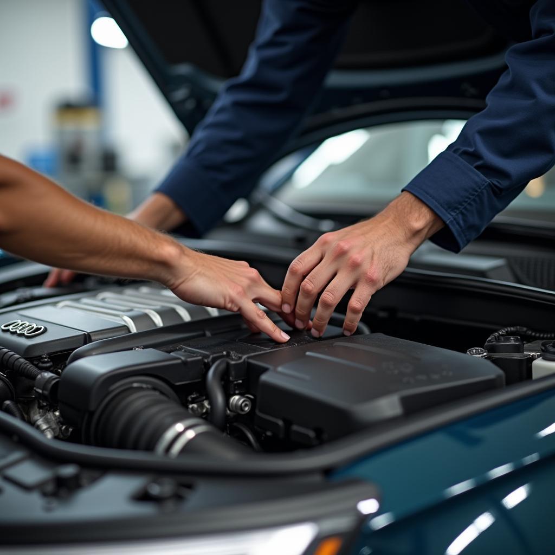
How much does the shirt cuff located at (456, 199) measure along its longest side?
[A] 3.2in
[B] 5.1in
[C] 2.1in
B
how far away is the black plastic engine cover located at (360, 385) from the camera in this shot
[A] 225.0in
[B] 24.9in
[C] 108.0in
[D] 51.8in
D
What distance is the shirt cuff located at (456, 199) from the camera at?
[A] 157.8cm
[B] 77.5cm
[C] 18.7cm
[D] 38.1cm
A
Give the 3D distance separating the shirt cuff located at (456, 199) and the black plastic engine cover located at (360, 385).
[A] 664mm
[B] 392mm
B
